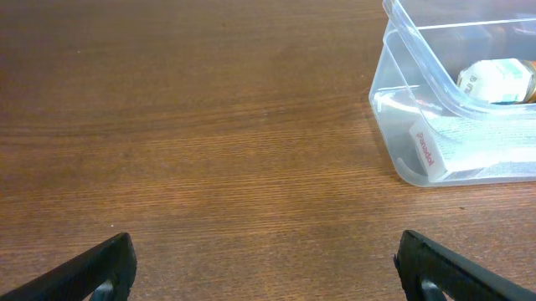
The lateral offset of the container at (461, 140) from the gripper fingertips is 14.3 cm right.
